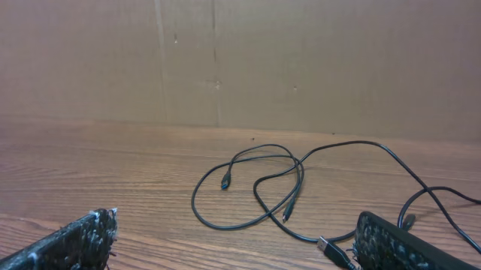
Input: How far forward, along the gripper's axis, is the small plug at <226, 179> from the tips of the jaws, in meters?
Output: approx. 0.284 m
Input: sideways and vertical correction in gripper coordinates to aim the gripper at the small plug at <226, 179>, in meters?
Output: left 0.023 m / down 0.179 m
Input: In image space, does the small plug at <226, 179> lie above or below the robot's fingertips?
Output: above
